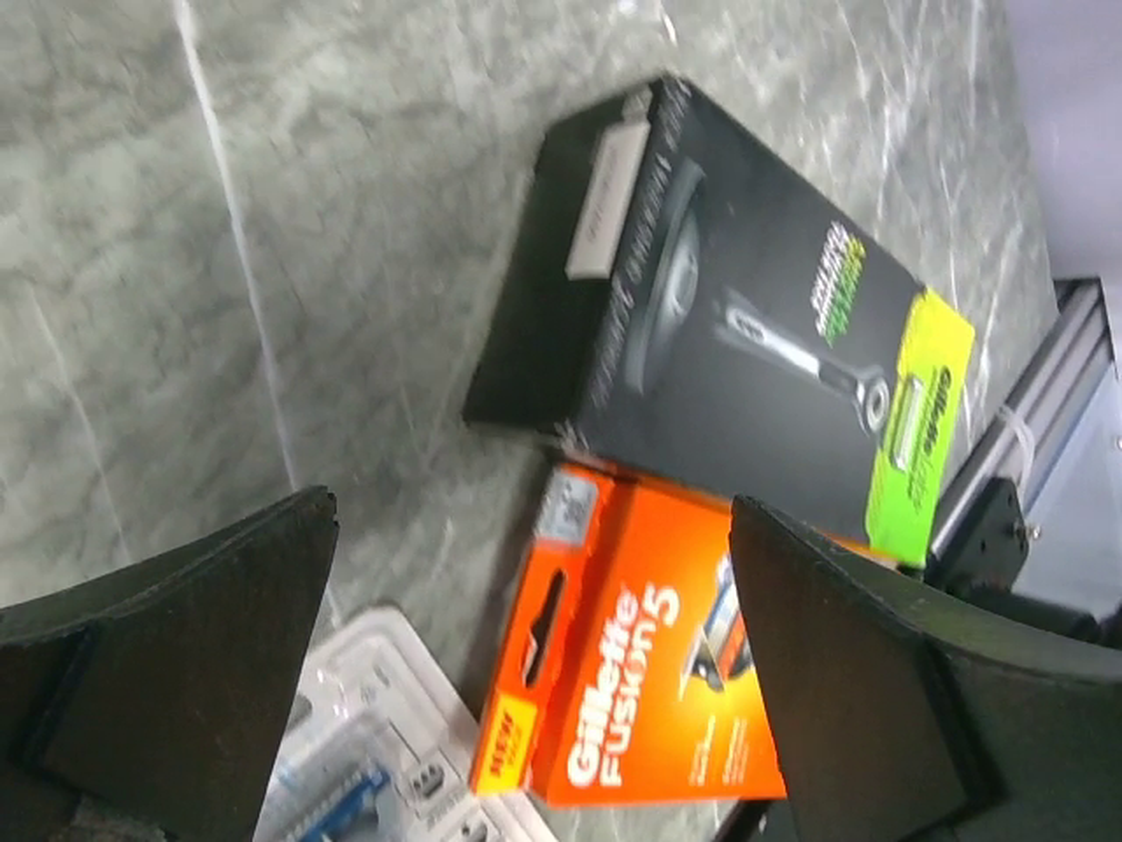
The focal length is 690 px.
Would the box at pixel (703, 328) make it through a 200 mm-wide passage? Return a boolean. True
